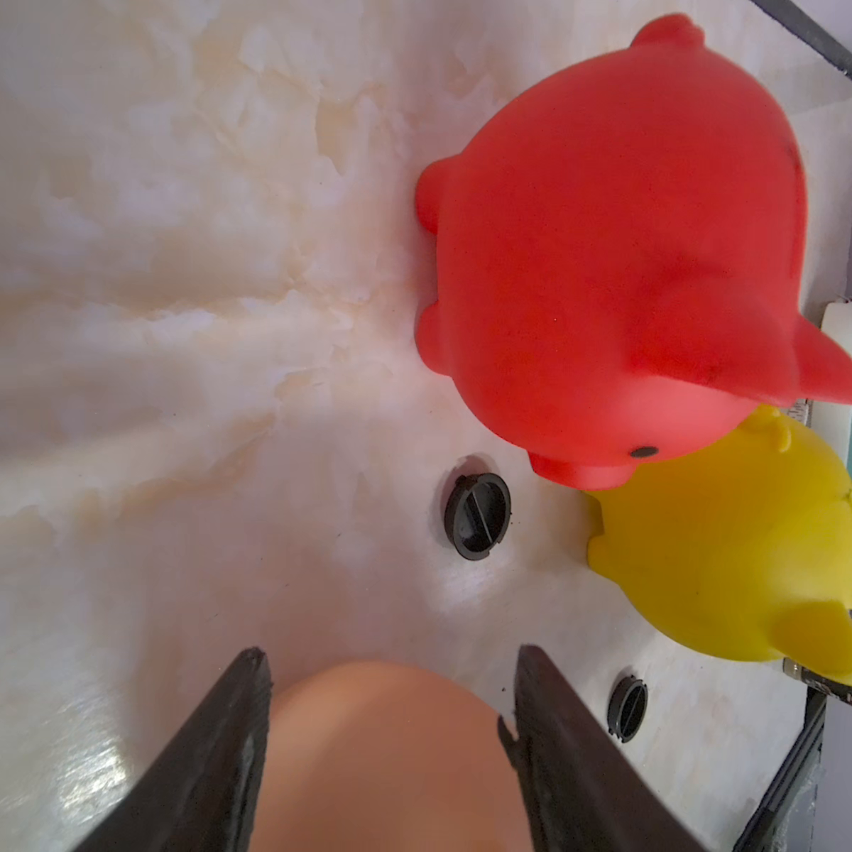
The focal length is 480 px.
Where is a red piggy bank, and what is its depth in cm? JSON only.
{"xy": [615, 326], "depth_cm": 11.8}
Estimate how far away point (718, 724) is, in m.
0.425
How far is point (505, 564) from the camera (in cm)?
22.7
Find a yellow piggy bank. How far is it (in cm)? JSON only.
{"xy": [733, 557], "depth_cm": 20.3}
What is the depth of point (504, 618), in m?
0.231
